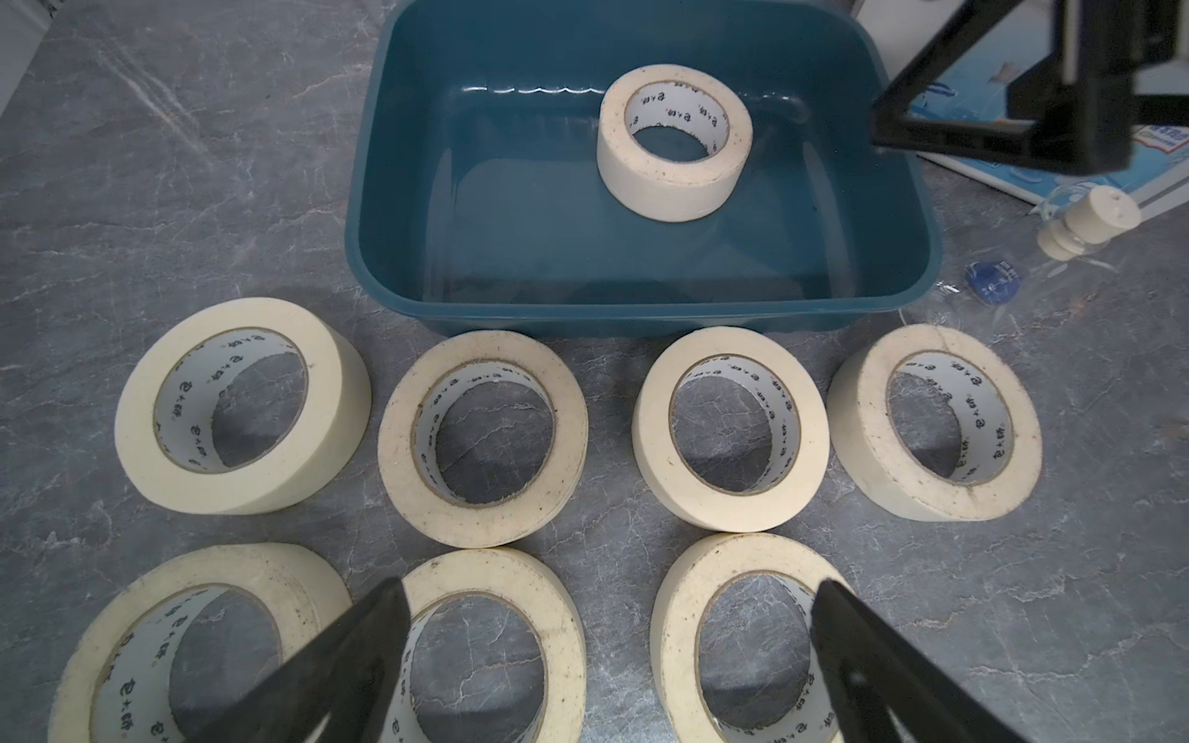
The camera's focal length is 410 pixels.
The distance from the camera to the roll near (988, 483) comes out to 24.3 cm.
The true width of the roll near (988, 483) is 12.2 cm.
